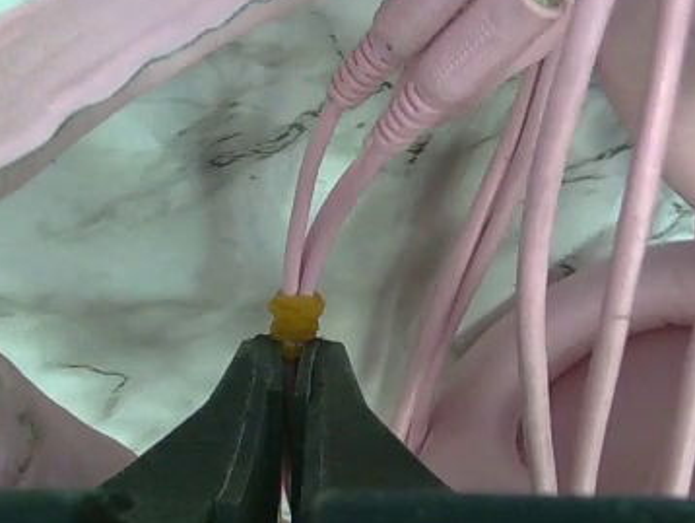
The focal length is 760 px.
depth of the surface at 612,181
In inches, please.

Approximately 8.1 inches.

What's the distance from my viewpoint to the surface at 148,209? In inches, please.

Approximately 6.1 inches.

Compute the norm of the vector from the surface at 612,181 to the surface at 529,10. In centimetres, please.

Approximately 11.3 centimetres.

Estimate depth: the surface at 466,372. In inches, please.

Approximately 7.4 inches.

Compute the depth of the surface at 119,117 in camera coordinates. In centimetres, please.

Approximately 14.7 centimetres.

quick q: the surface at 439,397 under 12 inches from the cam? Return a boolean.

True

